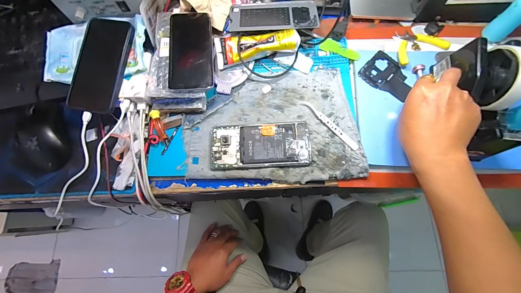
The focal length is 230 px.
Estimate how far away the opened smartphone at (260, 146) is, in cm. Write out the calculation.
Opposite edges: (210, 148), (310, 143)
Real size across the line of sight ≈ 16.5 cm
Size in the image = sqrt((310 - 210)^2 + (148 - 143)^2) = 100 px
Depth = focal length * real size / size in the image = 230 * 16.5 / 100 = 38.0 cm
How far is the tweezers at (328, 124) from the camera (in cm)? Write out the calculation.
Opposite edges: (303, 100), (358, 149)
Real size across the line of sight ≈ 12.2 cm
Size in the image = sqrt((358 - 303)^2 + (149 - 100)^2) = 74 px
Depth = focal length * real size / size in the image = 230 * 12.2 / 74 = 37.9 cm
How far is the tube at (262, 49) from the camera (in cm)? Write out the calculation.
Opposite edges: (215, 53), (299, 44)
Real size across the line of sight ≈ 14.9 cm
Size in the image = sqrt((299 - 215)^2 + (53 - 44)^2) = 84 px
Depth = focal length * real size / size in the image = 230 * 14.9 / 84 = 40.8 cm
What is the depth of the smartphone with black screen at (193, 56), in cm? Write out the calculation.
Opposite edges: (190, 12), (190, 90)
Real size across the line of sight ≈ 13.4 cm
Size in the image = 90 - 12 = 78 px
Depth = focal length * real size / size in the image = 230 * 13.4 / 78 = 39.5 cm
